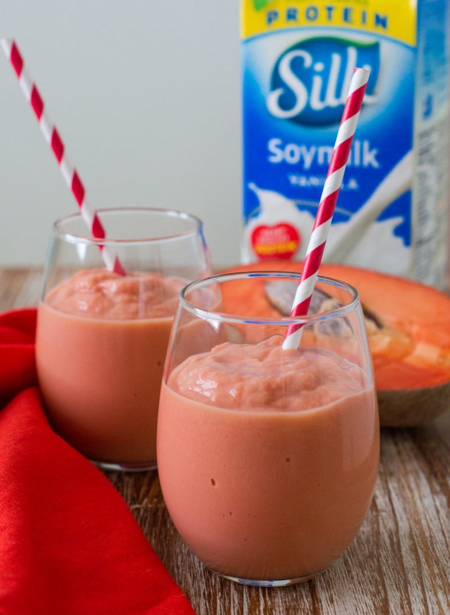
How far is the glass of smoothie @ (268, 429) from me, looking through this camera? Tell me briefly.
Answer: Depth: 18.1 inches.
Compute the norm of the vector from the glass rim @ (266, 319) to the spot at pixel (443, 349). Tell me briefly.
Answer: Around 8.3 inches, point to point.
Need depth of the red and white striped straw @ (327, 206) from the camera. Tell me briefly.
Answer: Close to 18.9 inches.
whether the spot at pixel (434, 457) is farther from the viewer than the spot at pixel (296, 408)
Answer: yes
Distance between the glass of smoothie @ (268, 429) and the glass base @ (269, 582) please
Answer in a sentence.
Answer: That's roughly 2.7 inches.
